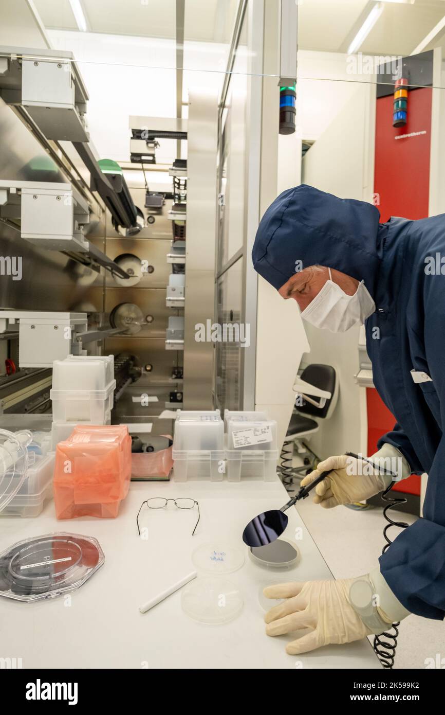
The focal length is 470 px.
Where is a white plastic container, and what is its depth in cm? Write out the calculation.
Location: (199, 446)
Endpoints: (198, 478), (200, 412)
Size in the image = sqrt((200 - 198)**2 + (478 - 412)**2) = 66 px
True size ~ 17.6 cm
Distance = focal length * true size / size in the image = 470 * 17.6 / 66 = 125.3 cm
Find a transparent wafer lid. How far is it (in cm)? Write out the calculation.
Location: (211, 601)
Endpoints: (181, 597), (242, 603)
Size in the image = sqrt((242 - 181)**2 + (603 - 597)**2) = 61 px
True size ~ 10.3 cm
Distance = focal length * true size / size in the image = 470 * 10.3 / 61 = 79.4 cm
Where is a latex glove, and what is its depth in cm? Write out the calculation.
Location: (315, 615)
Endpoints: (267, 610), (389, 625)
Size in the image = sqrt((389 - 267)**2 + (625 - 610)**2) = 123 px
True size ~ 19.0 cm
Distance = focal length * true size / size in the image = 470 * 19.0 / 123 = 72.6 cm
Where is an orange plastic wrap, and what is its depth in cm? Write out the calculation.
Location: (92, 471)
Endpoints: (74, 518), (110, 425)
Size in the image = sqrt((110 - 74)**2 + (518 - 425)**2) = 100 px
True size ~ 21.6 cm
Distance = focal length * true size / size in the image = 470 * 21.6 / 100 = 101.5 cm
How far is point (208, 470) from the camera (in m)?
1.267
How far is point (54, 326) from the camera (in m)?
1.569
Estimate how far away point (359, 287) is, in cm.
96.2
